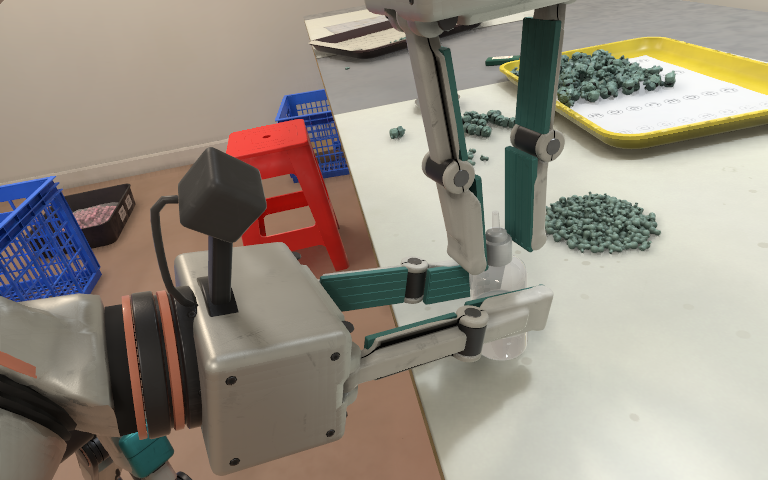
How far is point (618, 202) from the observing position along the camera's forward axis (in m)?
0.448

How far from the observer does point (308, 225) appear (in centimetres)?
209.5

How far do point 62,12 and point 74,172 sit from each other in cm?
82.5

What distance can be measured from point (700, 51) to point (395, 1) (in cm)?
74.5

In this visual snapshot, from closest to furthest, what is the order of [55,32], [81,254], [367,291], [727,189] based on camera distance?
[367,291]
[727,189]
[81,254]
[55,32]

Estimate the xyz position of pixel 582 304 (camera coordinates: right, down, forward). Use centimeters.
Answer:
(13.8, 4.5, 35.9)

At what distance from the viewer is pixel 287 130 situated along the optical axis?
1.702 meters

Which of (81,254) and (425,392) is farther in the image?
(81,254)

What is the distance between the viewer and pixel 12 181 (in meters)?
2.813

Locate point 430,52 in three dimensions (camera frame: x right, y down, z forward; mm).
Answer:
(20, -81, 223)

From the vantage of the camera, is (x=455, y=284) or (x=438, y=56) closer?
(x=438, y=56)

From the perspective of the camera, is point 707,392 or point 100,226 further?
point 100,226

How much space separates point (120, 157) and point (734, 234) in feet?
9.974

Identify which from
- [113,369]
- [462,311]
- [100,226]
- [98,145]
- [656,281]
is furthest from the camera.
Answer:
[98,145]

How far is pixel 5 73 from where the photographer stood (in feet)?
8.398

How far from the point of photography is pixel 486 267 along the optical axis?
0.286 metres

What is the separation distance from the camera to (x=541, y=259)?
0.411 metres

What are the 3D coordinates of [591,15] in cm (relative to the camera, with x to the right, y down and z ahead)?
(48.5, -52.5, 120.3)

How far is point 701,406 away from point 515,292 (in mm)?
114

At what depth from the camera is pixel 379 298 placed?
30.9 centimetres

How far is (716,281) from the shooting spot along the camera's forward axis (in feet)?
1.178

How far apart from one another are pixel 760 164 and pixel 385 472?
0.903m

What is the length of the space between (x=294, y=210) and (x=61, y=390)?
206.9 centimetres
